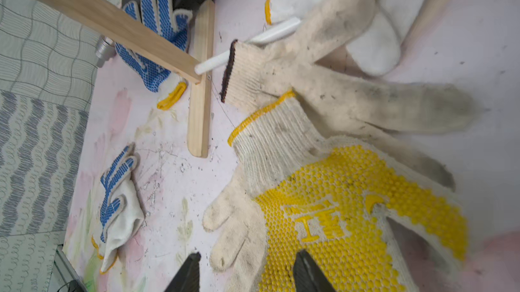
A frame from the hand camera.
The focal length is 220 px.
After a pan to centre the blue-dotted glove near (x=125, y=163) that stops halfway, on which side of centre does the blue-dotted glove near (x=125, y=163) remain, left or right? Left
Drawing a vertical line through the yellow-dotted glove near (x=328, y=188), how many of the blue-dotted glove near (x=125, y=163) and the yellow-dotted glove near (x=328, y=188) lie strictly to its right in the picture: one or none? None
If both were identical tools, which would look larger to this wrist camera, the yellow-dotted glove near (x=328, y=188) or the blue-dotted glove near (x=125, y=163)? The yellow-dotted glove
